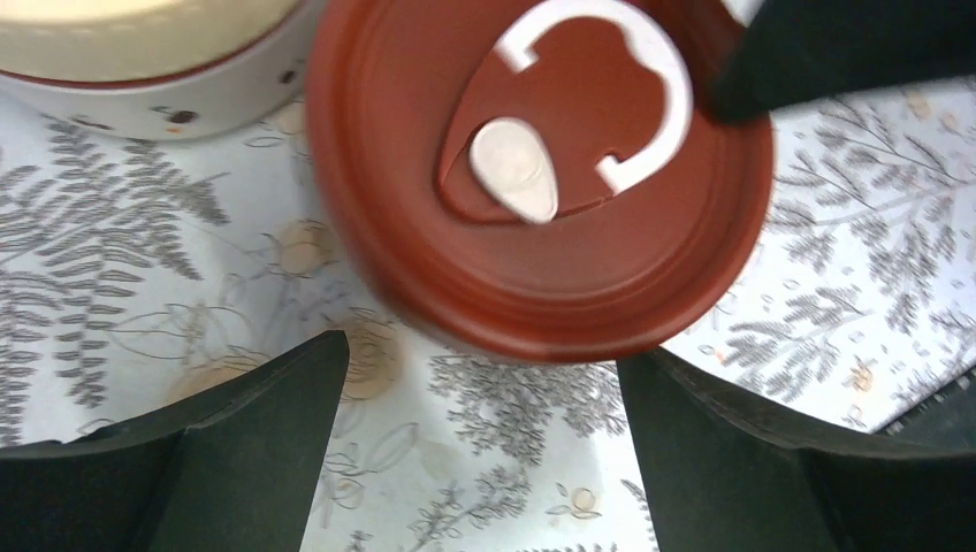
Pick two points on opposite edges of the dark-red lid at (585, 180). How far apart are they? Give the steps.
Physical size ≈ 10.5 cm
Endpoints: (317, 180), (771, 180)
Apparent size = 771 - 317 = 454 px
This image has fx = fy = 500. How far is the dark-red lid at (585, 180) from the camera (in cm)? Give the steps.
Distance from the camera = focal length × physical size / apparent size = 500 × 10.5 / 454 = 11.6 cm
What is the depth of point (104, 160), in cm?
14.9
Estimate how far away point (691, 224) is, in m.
0.116
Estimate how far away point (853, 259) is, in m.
0.205
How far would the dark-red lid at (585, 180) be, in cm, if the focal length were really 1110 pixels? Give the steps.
Distance from the camera = focal length × physical size / apparent size = 1110 × 10.5 / 454 = 25.7 cm
